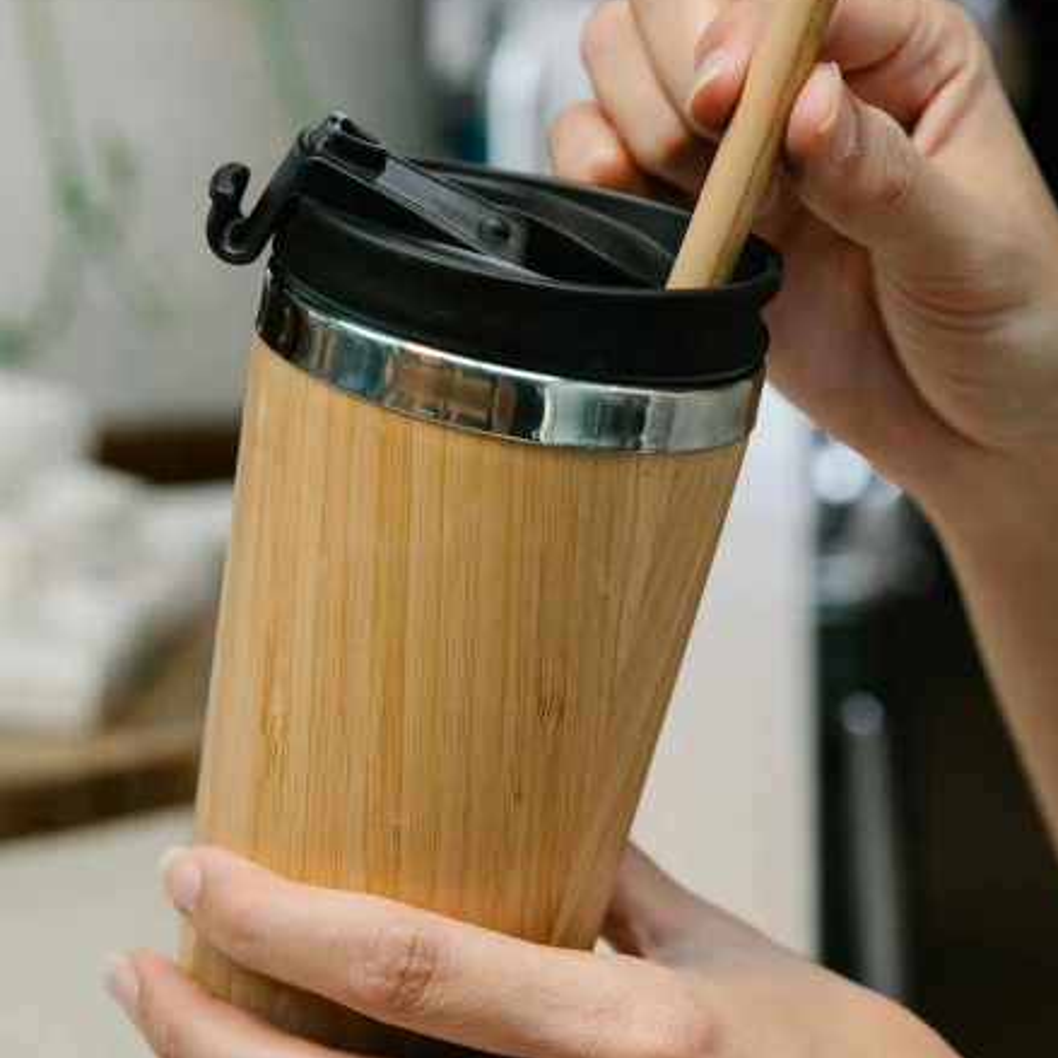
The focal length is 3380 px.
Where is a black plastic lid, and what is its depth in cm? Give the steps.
Position in the image: (492, 261)
Endpoints: (213, 189), (767, 338)
Span in the image = sqrt((767 - 213)^2 + (338 - 189)^2) = 574 px
Real span ≈ 9.4 cm
Distance from the camera = focal length * real span / span in the image = 3380 * 9.4 / 574 = 55.4 cm
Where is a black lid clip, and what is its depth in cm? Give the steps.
Position in the image: (432, 213)
Endpoints: (215, 174), (668, 256)
Span in the image = sqrt((668 - 215)^2 + (256 - 174)^2) = 460 px
Real span ≈ 7.8 cm
Distance from the camera = focal length * real span / span in the image = 3380 * 7.8 / 460 = 57.3 cm
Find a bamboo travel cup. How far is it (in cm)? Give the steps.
Position in the image: (463, 536)
Endpoints: (384, 1049), (514, 181)
Span in the image = sqrt((514 - 384)^2 + (1049 - 181)^2) = 878 px
Real span ≈ 14.5 cm
Distance from the camera = focal length * real span / span in the image = 3380 * 14.5 / 878 = 55.8 cm
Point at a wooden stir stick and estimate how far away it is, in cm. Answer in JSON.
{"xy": [789, 39], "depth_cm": 58.4}
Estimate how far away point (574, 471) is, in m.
0.542
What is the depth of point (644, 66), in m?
0.708
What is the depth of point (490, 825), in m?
0.570
